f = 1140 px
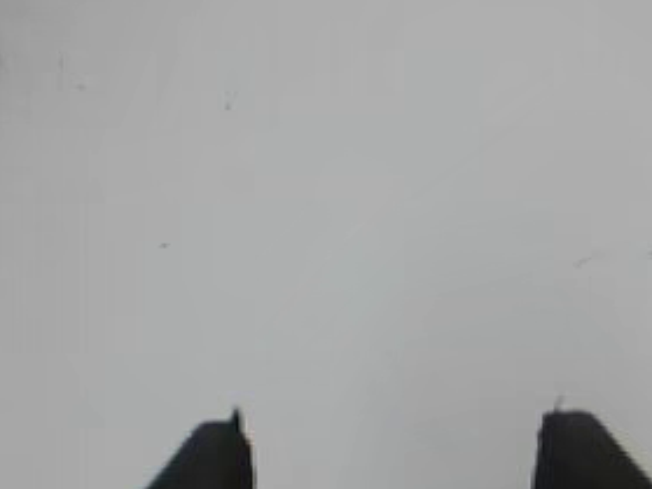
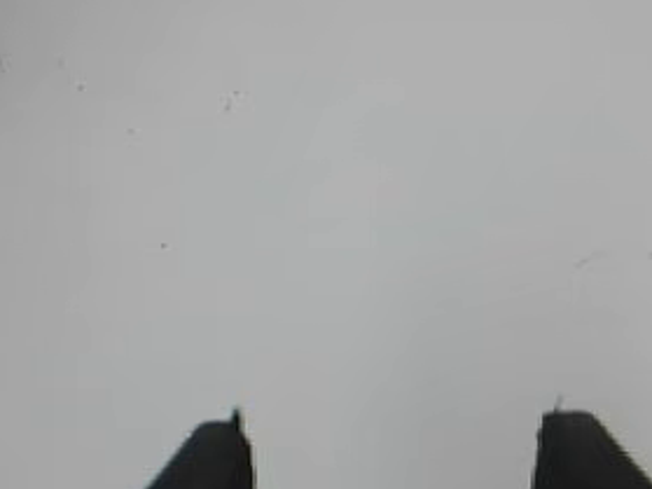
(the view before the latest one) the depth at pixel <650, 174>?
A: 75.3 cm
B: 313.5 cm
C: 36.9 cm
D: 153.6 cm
C
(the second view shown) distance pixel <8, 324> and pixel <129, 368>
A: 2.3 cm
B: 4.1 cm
B
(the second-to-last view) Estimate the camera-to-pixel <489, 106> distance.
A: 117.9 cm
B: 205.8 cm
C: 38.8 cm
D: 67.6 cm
C
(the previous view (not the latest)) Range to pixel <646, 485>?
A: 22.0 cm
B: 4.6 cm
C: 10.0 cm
C
